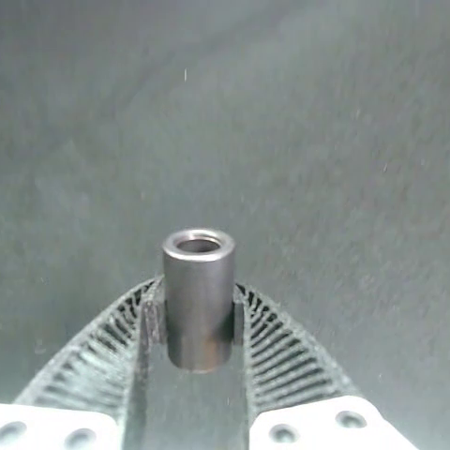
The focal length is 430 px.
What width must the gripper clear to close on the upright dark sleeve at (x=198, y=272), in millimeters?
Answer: 18 mm
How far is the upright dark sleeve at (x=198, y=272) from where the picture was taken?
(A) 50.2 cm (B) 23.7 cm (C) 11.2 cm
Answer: (C)
